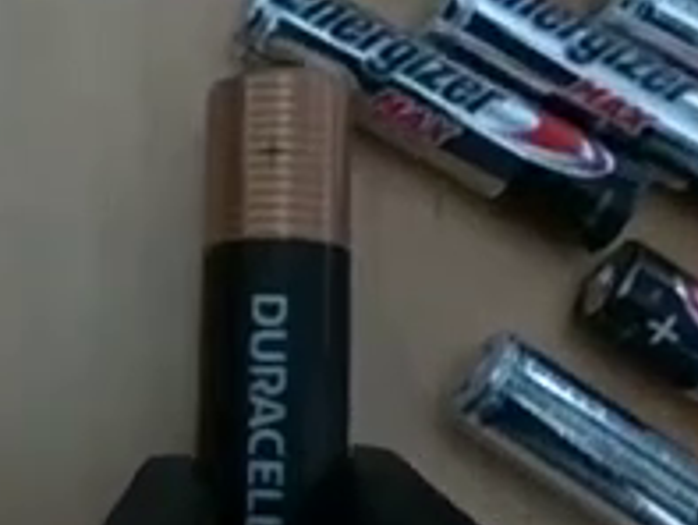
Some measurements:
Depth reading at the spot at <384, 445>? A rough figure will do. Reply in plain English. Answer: Relative to the camera, the spot at <384, 445> sits at a depth of 4 inches.
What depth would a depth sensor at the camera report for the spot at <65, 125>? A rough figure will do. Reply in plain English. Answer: The distance from the camera to the spot at <65, 125> is 4 inches.
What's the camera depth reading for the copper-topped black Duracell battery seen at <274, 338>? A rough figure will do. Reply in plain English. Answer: In this image, the depth of the copper-topped black Duracell battery seen at <274, 338> is roughly 4 inches.
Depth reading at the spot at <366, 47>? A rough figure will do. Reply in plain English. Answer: The camera is separated from the spot at <366, 47> by 4 inches.
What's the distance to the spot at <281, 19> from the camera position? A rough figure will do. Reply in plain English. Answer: The depth of the spot at <281, 19> is 4 inches.
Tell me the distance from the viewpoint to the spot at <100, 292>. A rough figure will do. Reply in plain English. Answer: The distance between the lens and the spot at <100, 292> is 4 inches.
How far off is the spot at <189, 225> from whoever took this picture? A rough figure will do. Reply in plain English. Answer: The range from the camera to the spot at <189, 225> is 4 inches.
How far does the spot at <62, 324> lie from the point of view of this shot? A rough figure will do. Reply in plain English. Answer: Measured from the camera, the spot at <62, 324> is 4 inches away.
